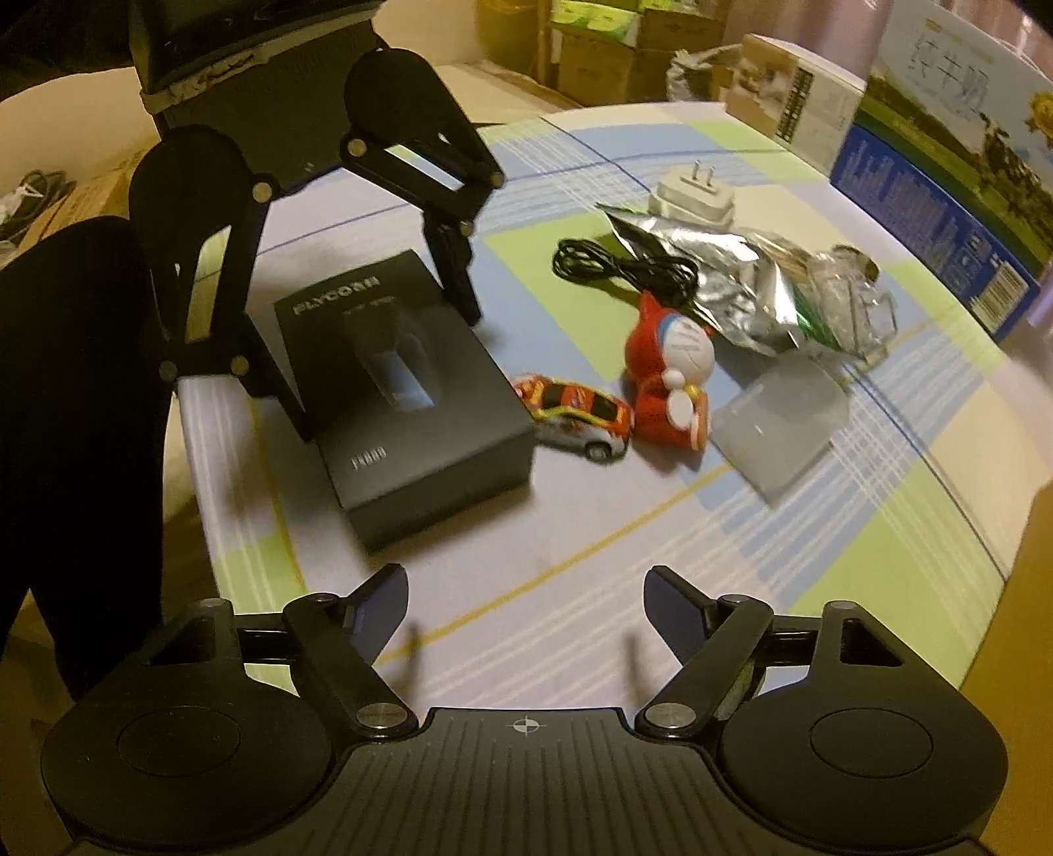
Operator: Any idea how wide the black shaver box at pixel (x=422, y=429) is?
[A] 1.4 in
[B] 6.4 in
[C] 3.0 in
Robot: C
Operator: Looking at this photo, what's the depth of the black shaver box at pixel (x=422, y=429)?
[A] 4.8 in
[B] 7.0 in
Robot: B
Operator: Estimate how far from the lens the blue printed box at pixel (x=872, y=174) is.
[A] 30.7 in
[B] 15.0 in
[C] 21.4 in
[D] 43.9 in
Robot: B
